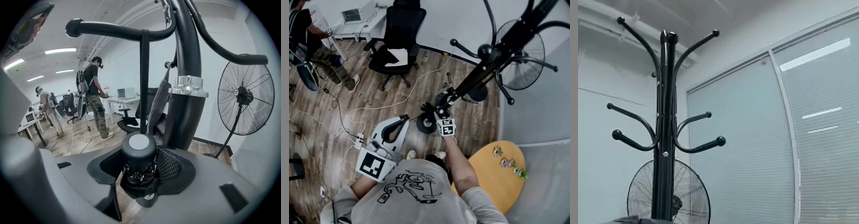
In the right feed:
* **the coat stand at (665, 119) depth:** 0.4 metres
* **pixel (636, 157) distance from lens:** 1.5 metres
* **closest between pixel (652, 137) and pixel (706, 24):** pixel (652, 137)
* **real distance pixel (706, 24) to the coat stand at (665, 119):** 2.3 metres
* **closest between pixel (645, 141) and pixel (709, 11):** pixel (645, 141)
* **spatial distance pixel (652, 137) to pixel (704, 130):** 1.5 metres
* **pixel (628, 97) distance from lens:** 1.7 metres
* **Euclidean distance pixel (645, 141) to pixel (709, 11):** 2.1 metres
